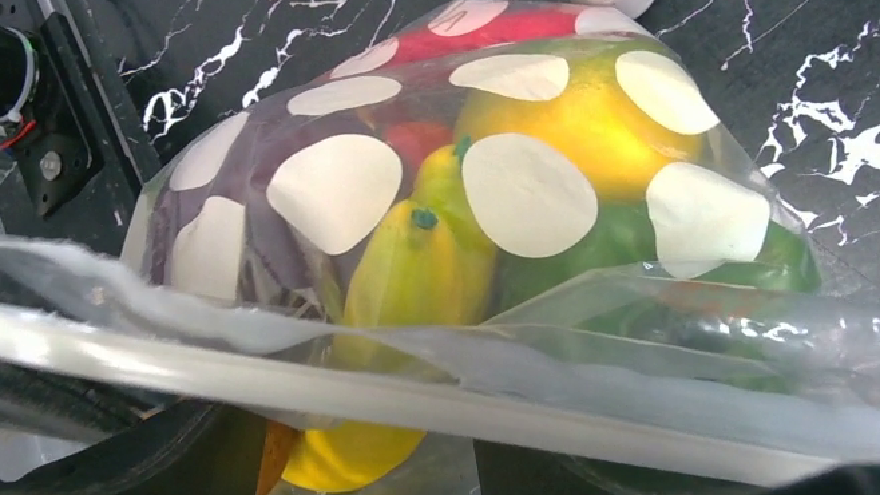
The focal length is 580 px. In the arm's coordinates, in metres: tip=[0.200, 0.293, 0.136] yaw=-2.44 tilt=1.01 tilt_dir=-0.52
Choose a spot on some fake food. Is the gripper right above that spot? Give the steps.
Fake food: at (557, 129)
Spot straight below the gripper: (499, 341)
Offset right in the image ~ 0.049 m
Offset up in the image ~ 0.053 m
Image right, in the arm's axes = (cos(yaw), sin(yaw)) = (cos(-2.44), sin(-2.44)) = (-0.764, -0.645)
Image up, in the arm's axes = (-sin(yaw), cos(yaw)) = (0.645, -0.764)
Move = offset right * image right + offset up * image up = 0.049 * (-0.764, -0.645) + 0.053 * (0.645, -0.764) = (-0.003, -0.072) m
Goal = tip + move = (0.200, 0.293) + (-0.003, -0.072) = (0.197, 0.221) m
Distance to move = sqrt((-0.003)**2 + (-0.072)**2) = 0.072 m
Lined up (within 0.02 m)? 0.072 >= 0.02, so no
